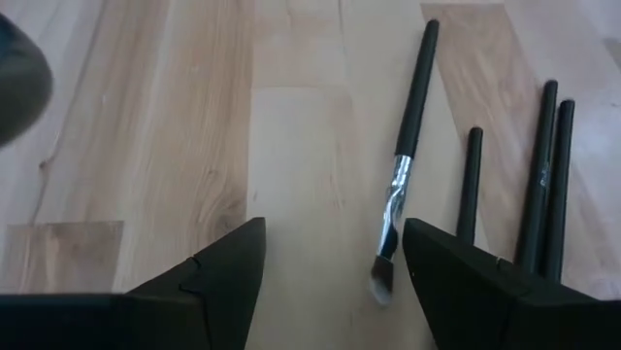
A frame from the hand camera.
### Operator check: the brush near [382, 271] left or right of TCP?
right

